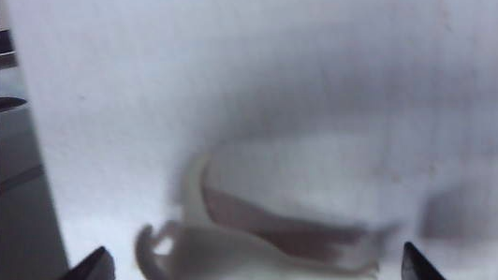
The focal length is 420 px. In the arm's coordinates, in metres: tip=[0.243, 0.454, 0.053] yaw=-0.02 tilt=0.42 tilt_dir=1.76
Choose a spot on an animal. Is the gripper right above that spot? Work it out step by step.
Animal: at (239, 258)
Going straight down, the gripper lands at: (272, 216)
Gap right in the picture ~ -0.007 m
Gap up in the picture ~ -0.007 m
Picture right, in the arm's axes = (cos(yaw), sin(yaw)) = (cos(-0.02), sin(-0.02)) = (1.000, -0.020)
Picture up, in the arm's axes = (-sin(yaw), cos(yaw)) = (0.020, 1.000)
Move = gap right * picture right + gap up * picture up = -0.007 * (1.000, -0.020) + (-0.007) * (0.020, 1.000) = (-0.007, -0.007) m
New position = tip + move = (0.243, 0.454) + (-0.007, -0.007) = (0.236, 0.447) m
Length of the move = sqrt((-0.007)**2 + (-0.007)**2) = 0.010 m
Lined up (within 0.02 m)? 0.010 < 0.02, so yes
